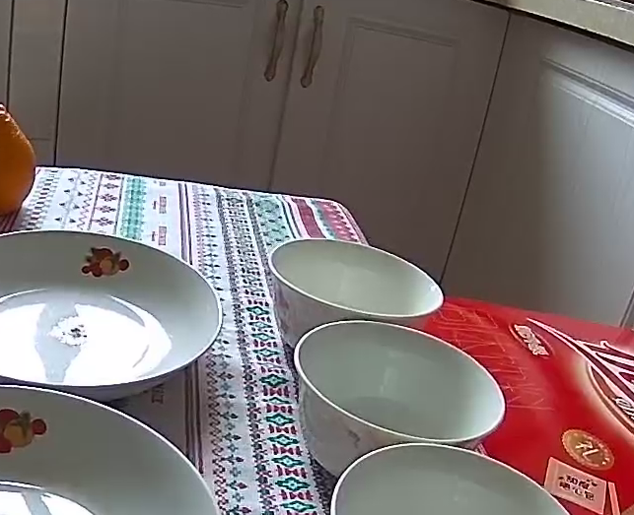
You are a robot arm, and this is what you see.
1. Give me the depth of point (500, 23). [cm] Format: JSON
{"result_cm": 126.9}
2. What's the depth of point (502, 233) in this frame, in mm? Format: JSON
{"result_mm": 1267}
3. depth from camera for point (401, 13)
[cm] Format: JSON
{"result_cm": 122.9}
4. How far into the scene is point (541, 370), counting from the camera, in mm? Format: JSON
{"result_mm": 543}
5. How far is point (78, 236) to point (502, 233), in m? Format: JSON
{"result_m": 0.923}
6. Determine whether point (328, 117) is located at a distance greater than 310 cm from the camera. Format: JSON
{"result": false}
